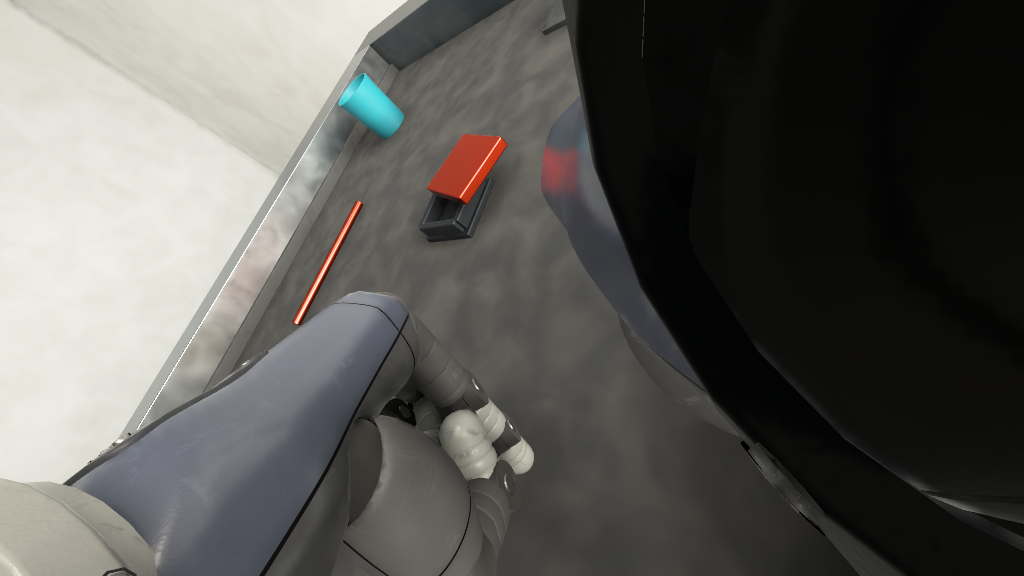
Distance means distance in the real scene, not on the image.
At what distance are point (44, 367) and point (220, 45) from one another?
3290mm

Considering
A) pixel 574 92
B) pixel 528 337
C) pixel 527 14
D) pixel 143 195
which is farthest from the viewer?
pixel 143 195

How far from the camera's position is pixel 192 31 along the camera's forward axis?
3.255m

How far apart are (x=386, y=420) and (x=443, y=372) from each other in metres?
0.052

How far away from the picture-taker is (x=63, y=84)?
12.772ft

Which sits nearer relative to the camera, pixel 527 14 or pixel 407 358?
pixel 407 358

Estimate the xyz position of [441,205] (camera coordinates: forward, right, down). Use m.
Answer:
(0.466, -0.078, -0.091)

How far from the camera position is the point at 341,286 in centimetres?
55.9

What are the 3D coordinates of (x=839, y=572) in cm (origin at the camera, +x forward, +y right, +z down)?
(16.1, 12.4, 10.8)

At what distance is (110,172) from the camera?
13.539ft

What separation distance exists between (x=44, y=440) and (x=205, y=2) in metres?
4.050

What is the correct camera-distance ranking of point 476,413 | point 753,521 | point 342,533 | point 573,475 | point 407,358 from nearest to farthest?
point 342,533, point 407,358, point 476,413, point 753,521, point 573,475

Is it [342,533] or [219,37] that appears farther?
[219,37]

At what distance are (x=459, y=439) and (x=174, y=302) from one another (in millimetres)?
5625

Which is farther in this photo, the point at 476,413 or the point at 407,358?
the point at 476,413

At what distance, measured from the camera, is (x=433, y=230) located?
43.7 cm

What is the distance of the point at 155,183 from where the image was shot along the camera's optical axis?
14.352 feet

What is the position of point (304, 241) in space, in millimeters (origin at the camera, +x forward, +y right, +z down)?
(741, -363, -81)

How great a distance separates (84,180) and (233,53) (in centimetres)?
212.2

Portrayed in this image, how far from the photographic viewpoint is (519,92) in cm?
50.4

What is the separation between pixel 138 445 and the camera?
68mm

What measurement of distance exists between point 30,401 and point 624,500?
5.662 meters

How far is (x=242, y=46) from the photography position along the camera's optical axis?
3.227 m
